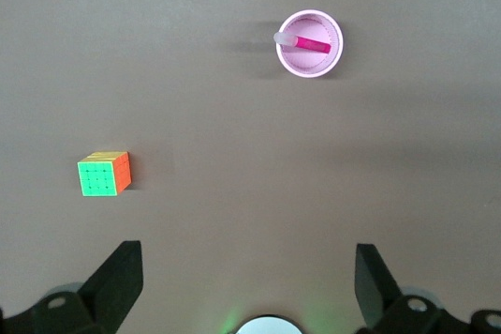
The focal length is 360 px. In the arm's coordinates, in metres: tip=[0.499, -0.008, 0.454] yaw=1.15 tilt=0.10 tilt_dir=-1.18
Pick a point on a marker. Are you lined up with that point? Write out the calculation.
Marker: at (313, 45)
Spot straight below the gripper: (284, 120)
Offset right in the picture ≈ 0.046 m
Offset up in the picture ≈ 0.119 m
Picture right, in the arm's axes = (cos(yaw), sin(yaw)) = (cos(1.15), sin(1.15)) = (0.408, 0.913)
Picture up, in the arm's axes = (-sin(yaw), cos(yaw)) = (-0.913, 0.408)
Move = offset right · picture right + offset up · picture up = 0.046 · (0.408, 0.913) + 0.119 · (-0.913, 0.408) = (-0.090, 0.091) m
Target = tip + move = (0.499, -0.008) + (-0.090, 0.091) = (0.409, 0.083) m
Length of the move = √((-0.090)² + 0.091²) = 0.128 m
Lined up (within 0.02 m)? 0.128 ≥ 0.02, so no
